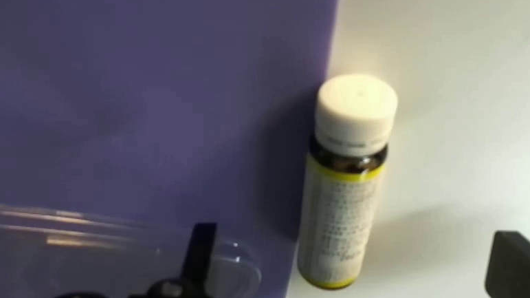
What depth does the camera see the bottle at (357, 101) at?
Approx. 5.6 inches.

I'd like to know the width of the bottle at (357, 101).
Approx. 0.9 inches.

